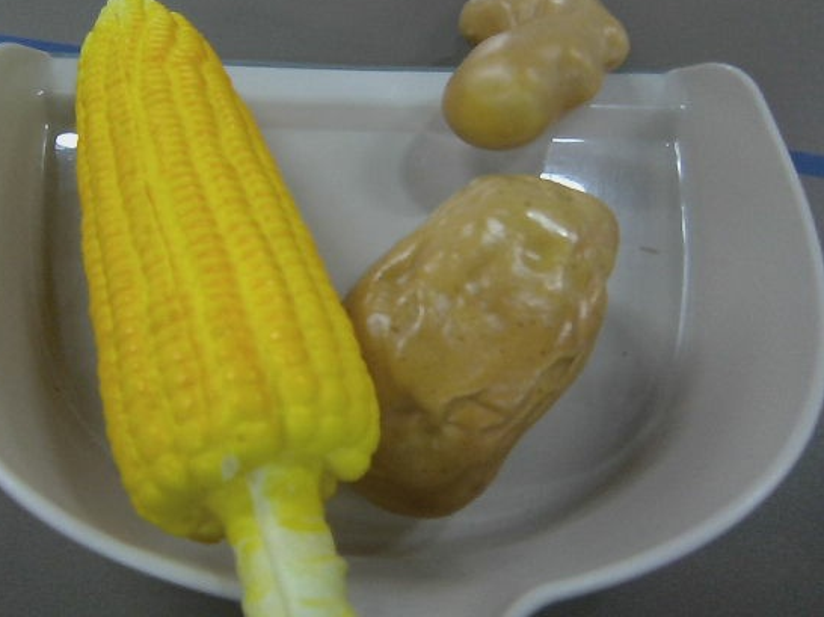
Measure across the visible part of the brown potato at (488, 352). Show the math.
Physical size ≈ 5.3 cm
Opposite edges: (377, 263), (551, 403)
Apparent size = √((551 − 377)² + (403 − 263)²) = 223 px
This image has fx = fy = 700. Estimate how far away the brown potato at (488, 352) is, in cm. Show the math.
Depth = focal length × physical size ÷ apparent size = 700 × 5.3 ÷ 223 = 16.6 cm
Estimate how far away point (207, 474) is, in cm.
12.4
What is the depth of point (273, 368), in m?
0.130
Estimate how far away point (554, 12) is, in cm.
24.2
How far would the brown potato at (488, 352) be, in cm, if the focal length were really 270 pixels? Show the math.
Depth = focal length × physical size ÷ apparent size = 270 × 5.3 ÷ 223 = 6.4 cm
